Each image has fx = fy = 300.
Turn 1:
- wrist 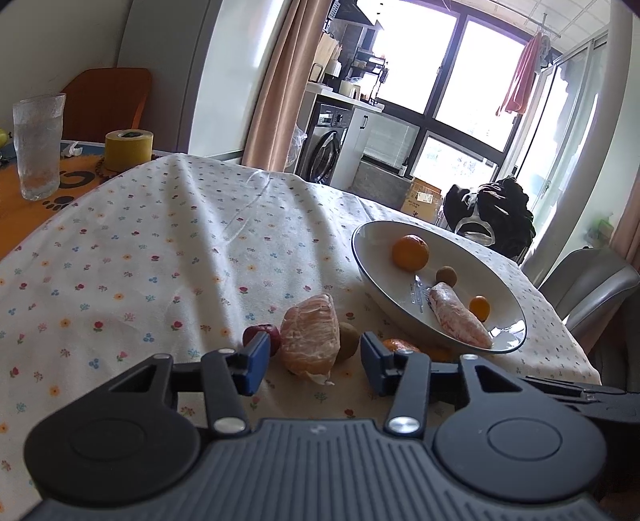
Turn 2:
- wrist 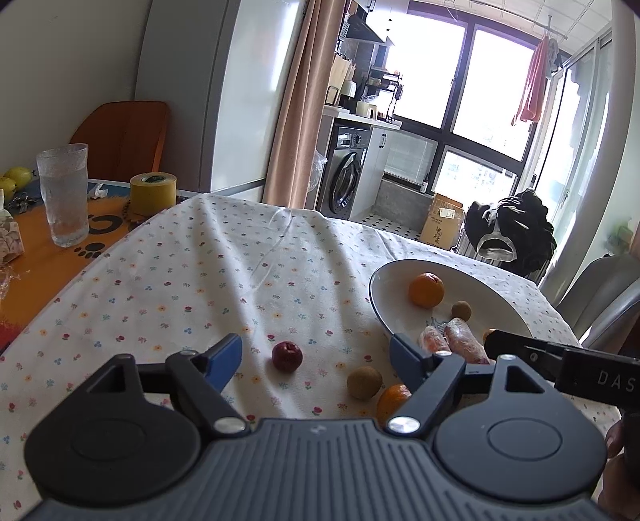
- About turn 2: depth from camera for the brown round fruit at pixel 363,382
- 20.7 centimeters
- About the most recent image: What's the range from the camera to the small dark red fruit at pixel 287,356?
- 22.0 centimeters
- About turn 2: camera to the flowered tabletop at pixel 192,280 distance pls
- 29.2 centimeters
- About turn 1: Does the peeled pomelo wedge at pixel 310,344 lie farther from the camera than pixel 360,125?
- no
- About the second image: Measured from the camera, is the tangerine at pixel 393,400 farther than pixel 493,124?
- no
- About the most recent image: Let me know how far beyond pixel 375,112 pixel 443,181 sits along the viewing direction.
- 75.5 centimeters
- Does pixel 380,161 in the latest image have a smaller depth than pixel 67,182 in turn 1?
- no
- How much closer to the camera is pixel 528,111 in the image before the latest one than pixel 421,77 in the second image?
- 66.4 centimeters
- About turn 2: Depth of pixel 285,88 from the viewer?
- 101.1 centimeters
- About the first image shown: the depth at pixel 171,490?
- 3.7 centimeters
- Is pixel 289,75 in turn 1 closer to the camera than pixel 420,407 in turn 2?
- no
